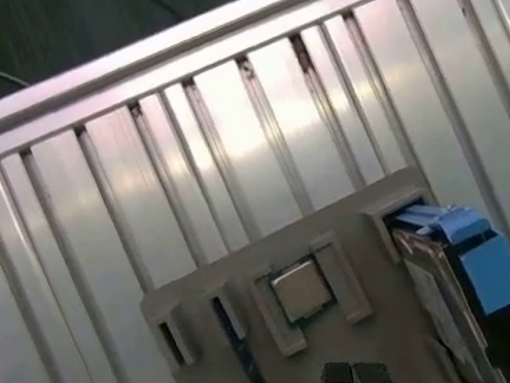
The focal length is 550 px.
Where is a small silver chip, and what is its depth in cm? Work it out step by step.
Location: (300, 287)
Edges: (280, 302), (324, 280)
Size in the image = √((324 - 280)² + (302 - 280)²) = 49 px
True size ≈ 3.1 cm
Depth = focal length × true size / size in the image = 550 × 3.1 / 49 = 34.8 cm
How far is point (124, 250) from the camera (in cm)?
37.1
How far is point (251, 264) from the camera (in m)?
0.364
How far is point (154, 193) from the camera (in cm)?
37.4
